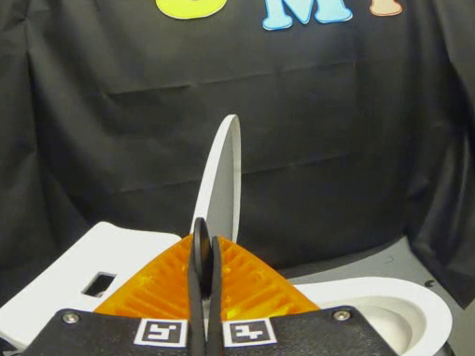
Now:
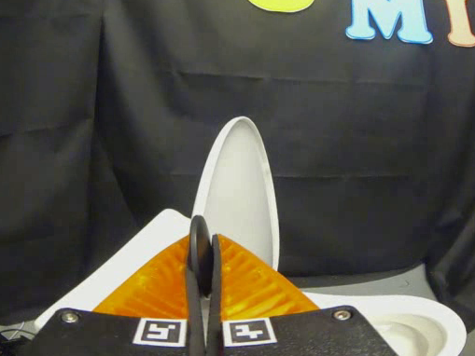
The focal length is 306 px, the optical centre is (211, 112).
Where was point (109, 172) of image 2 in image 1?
[68, 198]
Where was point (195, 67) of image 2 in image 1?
[123, 85]
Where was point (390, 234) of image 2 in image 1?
[358, 213]
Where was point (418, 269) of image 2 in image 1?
[400, 242]
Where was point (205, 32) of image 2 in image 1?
[126, 50]
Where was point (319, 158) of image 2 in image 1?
[262, 152]
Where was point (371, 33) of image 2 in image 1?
[288, 20]
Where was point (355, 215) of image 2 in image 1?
[314, 201]
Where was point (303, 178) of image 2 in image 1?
[251, 173]
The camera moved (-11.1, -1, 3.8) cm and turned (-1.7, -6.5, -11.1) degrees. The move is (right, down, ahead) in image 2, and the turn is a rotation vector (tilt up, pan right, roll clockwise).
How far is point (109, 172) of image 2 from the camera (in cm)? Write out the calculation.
Match in image 1: (68, 198)
Lens distortion: too large to triangulate
Depth by eye ≈ 107.9 cm
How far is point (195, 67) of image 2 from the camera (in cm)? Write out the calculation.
Match in image 1: (123, 85)
Lens distortion: too large to triangulate
Depth by eye ≈ 106.5 cm
